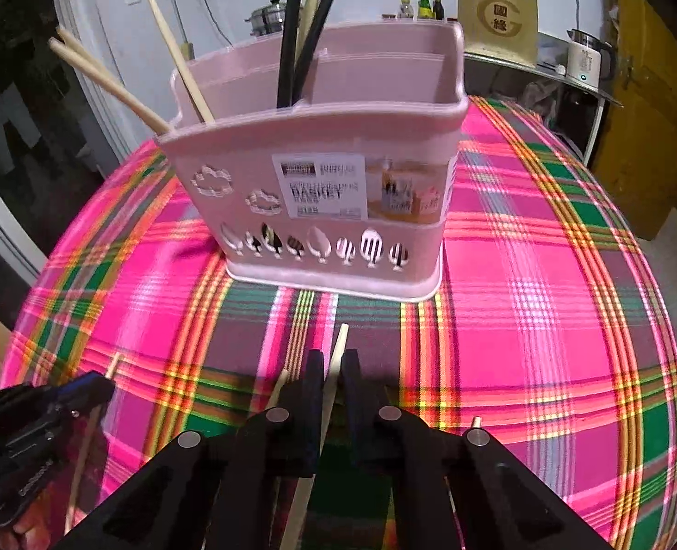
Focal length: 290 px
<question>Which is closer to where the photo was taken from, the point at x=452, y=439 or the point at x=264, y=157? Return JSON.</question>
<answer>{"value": "point at x=452, y=439"}</answer>
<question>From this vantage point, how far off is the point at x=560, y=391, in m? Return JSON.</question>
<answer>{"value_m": 0.110}</answer>
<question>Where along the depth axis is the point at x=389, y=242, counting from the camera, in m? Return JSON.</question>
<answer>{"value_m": 0.134}</answer>
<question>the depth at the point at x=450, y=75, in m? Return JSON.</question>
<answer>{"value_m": 0.092}</answer>
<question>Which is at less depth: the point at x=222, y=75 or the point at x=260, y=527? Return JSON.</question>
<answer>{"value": "point at x=260, y=527"}</answer>
